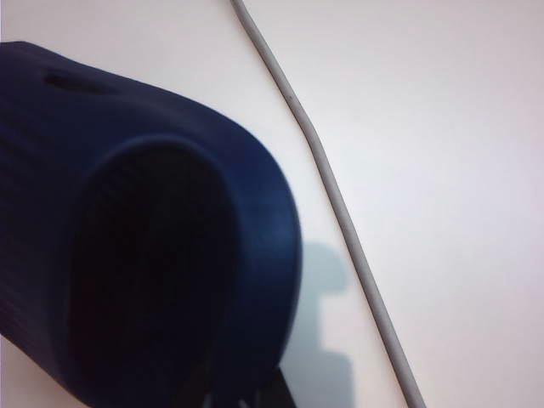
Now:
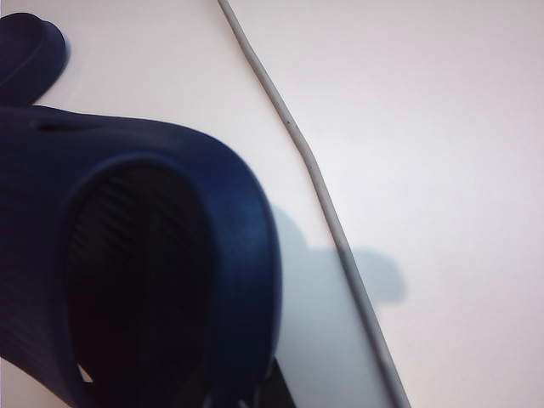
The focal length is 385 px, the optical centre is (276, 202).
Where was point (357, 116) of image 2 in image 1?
[359, 95]
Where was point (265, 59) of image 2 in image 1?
[265, 32]
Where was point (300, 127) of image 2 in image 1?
[301, 102]
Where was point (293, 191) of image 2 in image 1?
[294, 166]
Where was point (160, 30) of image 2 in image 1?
out of view
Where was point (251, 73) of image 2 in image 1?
[250, 45]
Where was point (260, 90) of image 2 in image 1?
[260, 63]
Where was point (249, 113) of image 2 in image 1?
[248, 85]
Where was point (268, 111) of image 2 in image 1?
[268, 85]
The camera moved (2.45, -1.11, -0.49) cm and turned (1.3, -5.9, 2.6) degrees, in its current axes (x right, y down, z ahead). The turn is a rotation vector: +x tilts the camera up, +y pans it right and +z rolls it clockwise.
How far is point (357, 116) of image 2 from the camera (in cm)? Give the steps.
Same point in image 1: (359, 95)
Lens distortion: small
Corrected for the turn = (359, 95) rotated by (-1.3, 5.9, -2.6) degrees = (396, 97)
Parallax in x = 396 − 357 = 39 px
Pixels from centre = 396 − 276 = 120 px
Depth = (focal length × move right − pixels from centre × move ahead) / parallax = (385 × 2.45 − 120 × (-0.49)) / 39 = (943.25 − (-58.8)) / 39 = 1002.05 / 39 = 25.7 cm
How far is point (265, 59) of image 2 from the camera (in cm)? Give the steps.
Same point in image 1: (265, 32)
Lens distortion: small
Corrected for the turn = (265, 32) rotated by (-1.3, 5.9, -2.6) degrees = (297, 42)
Parallax in x = 297 − 265 = 32 px
Pixels from centre = 297 − 276 = 21 px
Depth = (focal length × move right − pixels from centre × move ahead) / parallax = (385 × 2.45 − 21 × (-0.49)) / 32 = (943.25 − (-10.29)) / 32 = 953.54 / 32 = 29.8 cm
